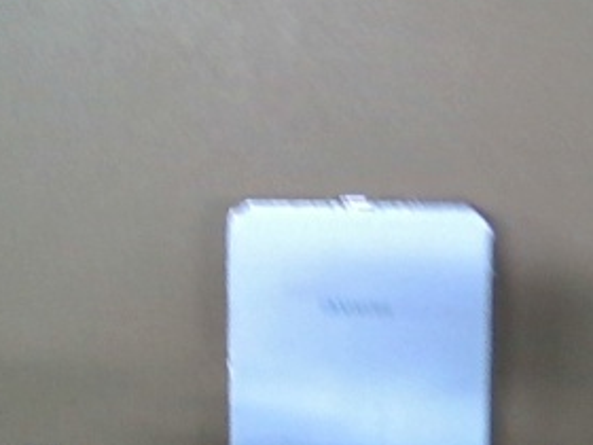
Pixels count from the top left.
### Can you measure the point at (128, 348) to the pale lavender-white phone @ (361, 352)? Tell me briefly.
Roughly 7.4 cm.

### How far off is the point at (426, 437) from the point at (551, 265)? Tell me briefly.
Around 6.2 cm.

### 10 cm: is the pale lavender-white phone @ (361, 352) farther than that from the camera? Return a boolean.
true

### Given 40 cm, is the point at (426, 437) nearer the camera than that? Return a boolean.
true

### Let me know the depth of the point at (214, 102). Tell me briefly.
Estimated at 24.9 cm.

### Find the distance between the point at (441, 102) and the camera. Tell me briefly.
Maybe 24.0 cm.

